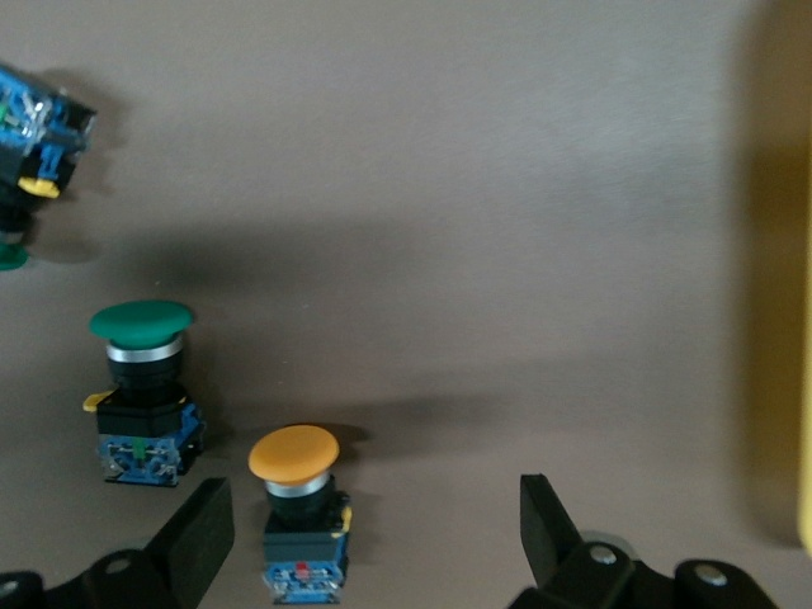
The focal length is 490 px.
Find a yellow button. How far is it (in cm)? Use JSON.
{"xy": [292, 456], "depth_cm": 21.6}
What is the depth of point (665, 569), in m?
0.247
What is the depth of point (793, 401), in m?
0.223
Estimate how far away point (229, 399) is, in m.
0.237
